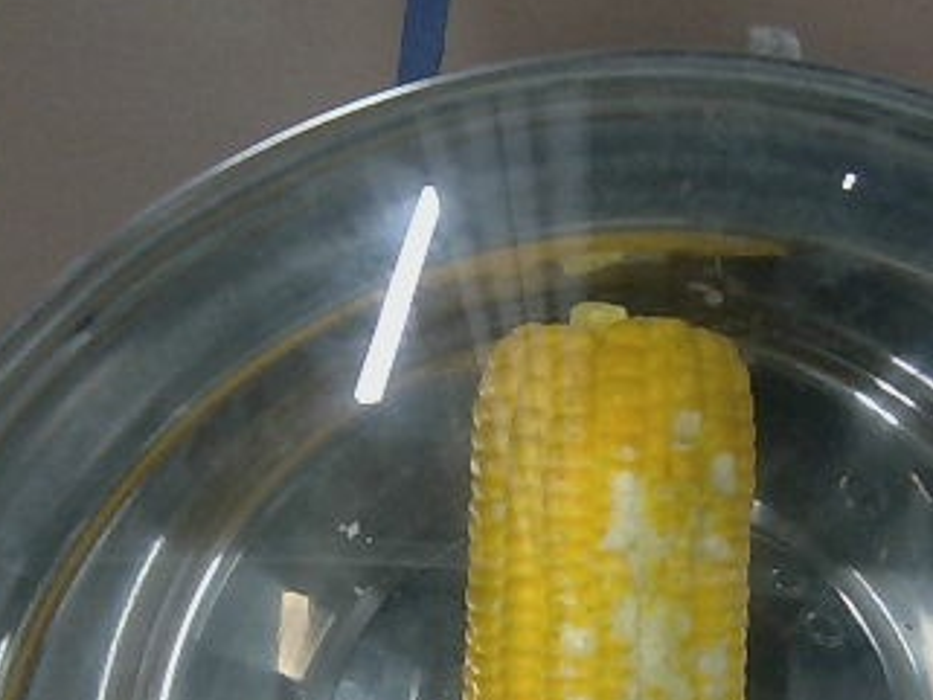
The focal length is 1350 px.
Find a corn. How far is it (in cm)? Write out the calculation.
Pixel: (611, 416)
Endpoints: (468, 569), (744, 580)
Size in the image = sqrt((744 - 468)^2 + (580 - 569)^2) = 276 px
True size: about 4.9 cm
Depth = focal length * true size / size in the image = 1350 * 4.9 / 276 = 24.0 cm
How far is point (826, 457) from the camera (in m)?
0.263
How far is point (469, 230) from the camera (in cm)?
20.4
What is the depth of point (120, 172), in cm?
32.0
